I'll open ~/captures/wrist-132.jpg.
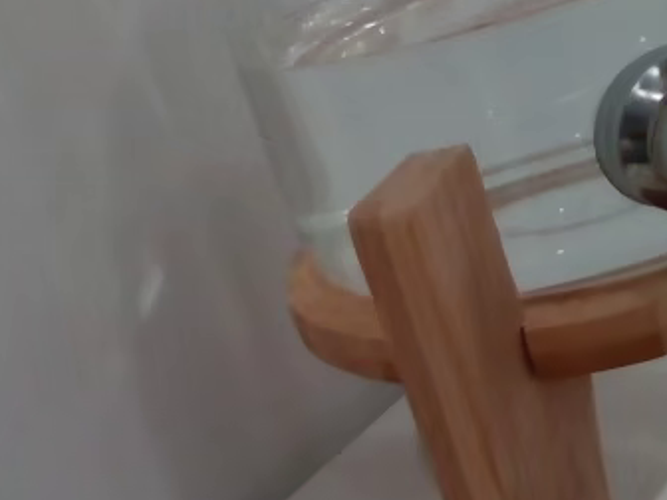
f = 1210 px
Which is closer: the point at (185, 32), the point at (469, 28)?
The point at (469, 28)

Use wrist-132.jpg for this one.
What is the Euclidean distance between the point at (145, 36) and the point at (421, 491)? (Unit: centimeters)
17.2 centimeters

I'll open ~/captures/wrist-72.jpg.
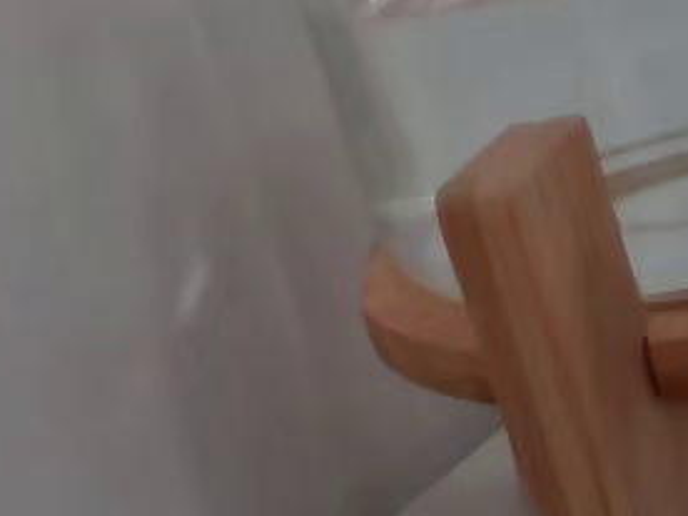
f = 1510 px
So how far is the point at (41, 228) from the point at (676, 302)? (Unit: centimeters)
16.6 centimeters

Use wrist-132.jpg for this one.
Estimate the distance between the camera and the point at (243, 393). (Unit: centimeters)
41.6 centimeters

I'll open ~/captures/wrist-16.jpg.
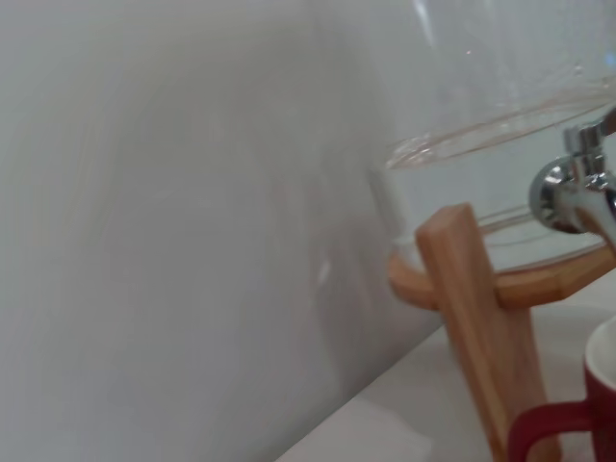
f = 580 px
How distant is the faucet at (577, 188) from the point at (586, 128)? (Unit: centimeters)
2.4 centimeters

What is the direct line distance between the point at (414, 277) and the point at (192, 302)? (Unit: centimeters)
13.5 centimeters

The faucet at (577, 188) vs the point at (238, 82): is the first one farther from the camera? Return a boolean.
False

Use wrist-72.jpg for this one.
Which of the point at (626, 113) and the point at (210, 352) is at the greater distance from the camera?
The point at (210, 352)

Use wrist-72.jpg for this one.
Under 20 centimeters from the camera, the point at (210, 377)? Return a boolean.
False

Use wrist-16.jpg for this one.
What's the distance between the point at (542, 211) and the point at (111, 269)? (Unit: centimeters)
22.1 centimeters

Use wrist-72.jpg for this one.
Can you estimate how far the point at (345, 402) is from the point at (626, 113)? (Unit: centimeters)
19.5 centimeters

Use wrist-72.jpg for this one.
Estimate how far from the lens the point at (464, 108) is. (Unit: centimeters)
27.2 centimeters

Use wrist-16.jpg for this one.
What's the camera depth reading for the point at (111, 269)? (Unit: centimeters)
32.3 centimeters

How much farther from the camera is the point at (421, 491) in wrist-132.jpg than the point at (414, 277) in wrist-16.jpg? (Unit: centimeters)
9.3 centimeters

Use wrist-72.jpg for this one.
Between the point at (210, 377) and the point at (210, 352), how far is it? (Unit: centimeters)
0.7 centimeters

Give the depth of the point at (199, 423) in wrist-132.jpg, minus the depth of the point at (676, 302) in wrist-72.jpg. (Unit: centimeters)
14.0 centimeters

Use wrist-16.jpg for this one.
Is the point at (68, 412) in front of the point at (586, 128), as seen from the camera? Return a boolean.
False

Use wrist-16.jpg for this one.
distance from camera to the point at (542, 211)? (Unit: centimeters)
25.0 centimeters

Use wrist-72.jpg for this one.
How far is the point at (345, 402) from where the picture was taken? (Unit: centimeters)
43.8 centimeters

